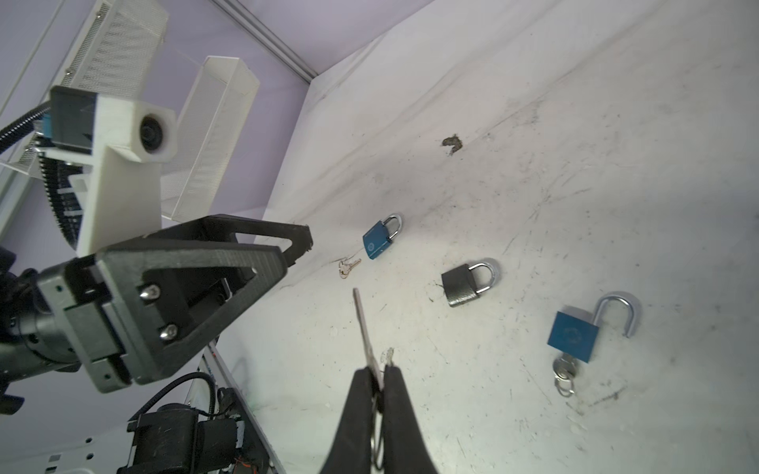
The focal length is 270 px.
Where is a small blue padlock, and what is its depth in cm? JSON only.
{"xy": [378, 239], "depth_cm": 34.6}
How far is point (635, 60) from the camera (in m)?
0.221
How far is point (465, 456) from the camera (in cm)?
21.5
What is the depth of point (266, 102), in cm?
71.8
